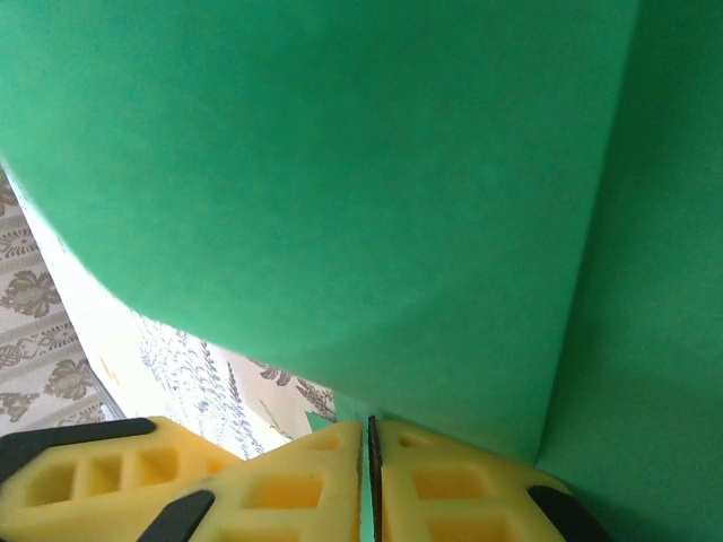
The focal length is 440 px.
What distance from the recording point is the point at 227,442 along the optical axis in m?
0.196

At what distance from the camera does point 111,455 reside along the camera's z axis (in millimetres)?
114

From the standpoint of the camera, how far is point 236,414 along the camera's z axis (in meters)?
0.171

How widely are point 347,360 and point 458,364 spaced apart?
2.1 cm

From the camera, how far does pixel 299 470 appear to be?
6.9cm

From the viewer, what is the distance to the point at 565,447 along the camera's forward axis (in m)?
0.062

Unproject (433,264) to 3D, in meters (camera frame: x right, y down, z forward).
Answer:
(0.009, -0.001, 0.061)

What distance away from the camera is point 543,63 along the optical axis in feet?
0.143

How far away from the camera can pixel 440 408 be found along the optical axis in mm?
74

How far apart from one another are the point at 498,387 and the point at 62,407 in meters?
0.764

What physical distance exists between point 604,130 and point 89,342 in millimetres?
544

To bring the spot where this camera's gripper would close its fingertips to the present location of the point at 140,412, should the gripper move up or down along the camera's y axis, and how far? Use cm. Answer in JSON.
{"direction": "down", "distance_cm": 8.7}

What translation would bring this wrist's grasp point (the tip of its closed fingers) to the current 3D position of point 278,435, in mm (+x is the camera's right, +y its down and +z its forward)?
(-30, 19, 51)

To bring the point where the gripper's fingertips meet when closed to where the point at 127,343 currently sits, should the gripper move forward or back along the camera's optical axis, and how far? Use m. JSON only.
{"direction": "forward", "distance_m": 0.203}

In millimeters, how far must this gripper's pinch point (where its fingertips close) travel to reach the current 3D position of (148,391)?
267

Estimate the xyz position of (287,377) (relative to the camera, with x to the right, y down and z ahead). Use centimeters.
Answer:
(-2.1, 3.0, 12.2)

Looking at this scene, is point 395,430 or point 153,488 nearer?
point 395,430

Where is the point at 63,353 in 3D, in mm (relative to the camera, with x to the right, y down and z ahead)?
(-433, 120, 628)

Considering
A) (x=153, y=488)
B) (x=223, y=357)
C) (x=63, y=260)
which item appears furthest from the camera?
(x=63, y=260)

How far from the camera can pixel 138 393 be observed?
349 mm

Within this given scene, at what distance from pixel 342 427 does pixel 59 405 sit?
28.80 inches

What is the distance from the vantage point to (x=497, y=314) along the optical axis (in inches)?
2.33

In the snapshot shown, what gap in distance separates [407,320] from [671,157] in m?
0.039

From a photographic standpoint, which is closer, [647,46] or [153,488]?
[647,46]

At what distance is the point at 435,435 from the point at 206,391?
0.139 meters

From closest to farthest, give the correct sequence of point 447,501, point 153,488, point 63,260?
point 447,501 < point 153,488 < point 63,260

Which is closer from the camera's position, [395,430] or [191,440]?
[395,430]
